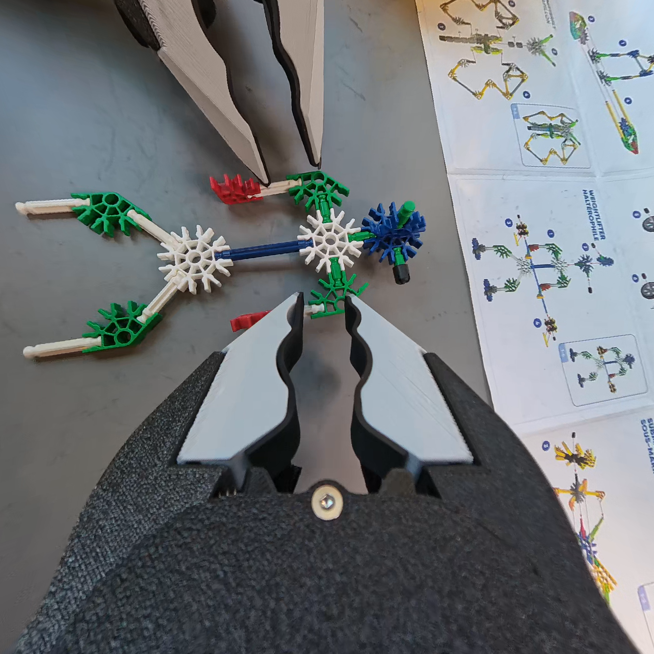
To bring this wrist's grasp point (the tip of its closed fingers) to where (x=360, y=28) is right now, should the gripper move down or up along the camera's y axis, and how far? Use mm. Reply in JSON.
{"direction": "up", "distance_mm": 209}

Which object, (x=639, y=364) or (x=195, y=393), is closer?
(x=195, y=393)

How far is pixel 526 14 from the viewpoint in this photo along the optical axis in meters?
0.240

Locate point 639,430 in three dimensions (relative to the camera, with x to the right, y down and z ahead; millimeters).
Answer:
(231, 76, 203)

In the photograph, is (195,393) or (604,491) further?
(604,491)

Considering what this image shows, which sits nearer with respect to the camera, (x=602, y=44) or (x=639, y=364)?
(x=639, y=364)

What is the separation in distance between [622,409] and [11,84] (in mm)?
440

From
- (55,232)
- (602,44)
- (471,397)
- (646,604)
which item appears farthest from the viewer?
(602,44)

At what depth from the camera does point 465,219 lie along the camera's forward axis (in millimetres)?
200

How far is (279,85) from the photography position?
18.5cm

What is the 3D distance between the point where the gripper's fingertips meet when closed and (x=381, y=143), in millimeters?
129

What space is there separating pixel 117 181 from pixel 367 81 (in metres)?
0.182

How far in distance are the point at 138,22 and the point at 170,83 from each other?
74 mm

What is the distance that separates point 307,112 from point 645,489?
331mm

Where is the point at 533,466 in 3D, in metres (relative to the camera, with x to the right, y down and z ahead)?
(0.047, 0.032, 0.062)

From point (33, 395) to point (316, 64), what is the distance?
210mm

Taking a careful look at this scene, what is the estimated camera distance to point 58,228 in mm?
146

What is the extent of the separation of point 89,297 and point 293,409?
14.0 cm

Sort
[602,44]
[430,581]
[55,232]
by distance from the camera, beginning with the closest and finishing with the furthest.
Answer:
[430,581] → [55,232] → [602,44]

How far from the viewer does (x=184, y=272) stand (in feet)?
0.484

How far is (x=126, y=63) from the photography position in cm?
16.6

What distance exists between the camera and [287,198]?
17.5cm

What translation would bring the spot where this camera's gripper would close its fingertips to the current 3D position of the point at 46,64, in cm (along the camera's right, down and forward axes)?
(-16.0, -13.5, 0.4)

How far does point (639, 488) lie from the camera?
0.640ft

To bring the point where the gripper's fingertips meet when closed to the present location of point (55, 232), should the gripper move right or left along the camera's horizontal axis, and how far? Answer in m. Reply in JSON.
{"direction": "left", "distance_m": 0.144}

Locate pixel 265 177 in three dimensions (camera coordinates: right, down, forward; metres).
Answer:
(-0.034, -0.083, 0.152)

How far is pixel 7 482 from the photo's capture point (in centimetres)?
12.7
